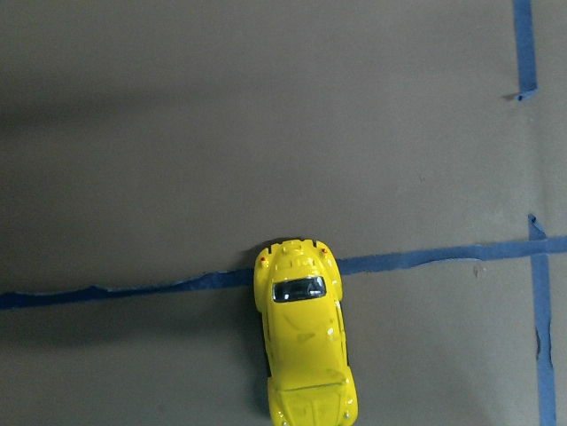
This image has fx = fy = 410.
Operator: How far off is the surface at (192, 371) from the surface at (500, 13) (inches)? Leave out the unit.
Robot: 10.5
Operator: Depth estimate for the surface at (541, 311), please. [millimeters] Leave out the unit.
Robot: 240
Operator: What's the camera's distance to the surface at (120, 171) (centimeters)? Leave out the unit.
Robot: 22.8
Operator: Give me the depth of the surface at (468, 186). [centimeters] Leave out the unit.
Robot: 23.4
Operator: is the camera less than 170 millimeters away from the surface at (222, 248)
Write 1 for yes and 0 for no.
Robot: 0
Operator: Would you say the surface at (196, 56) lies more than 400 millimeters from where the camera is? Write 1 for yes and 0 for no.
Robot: 0
